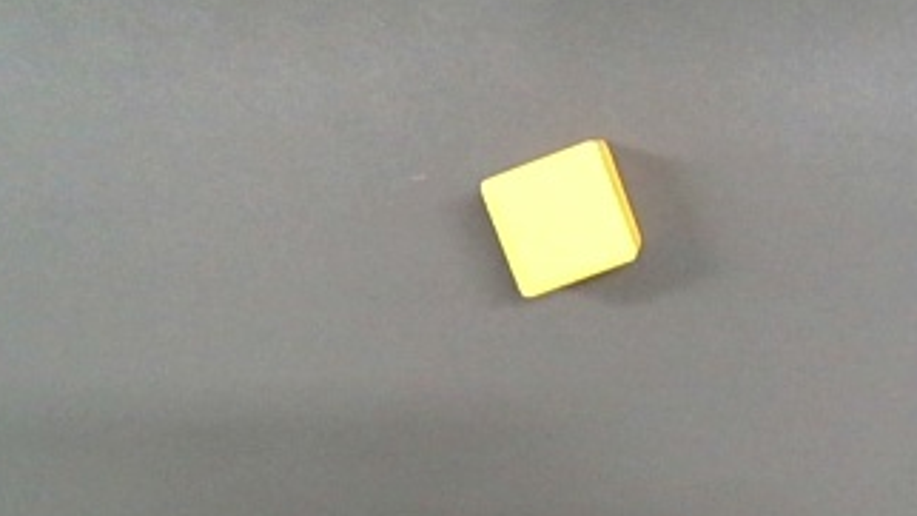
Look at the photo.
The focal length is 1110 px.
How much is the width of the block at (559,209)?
I'd say 52 millimetres.
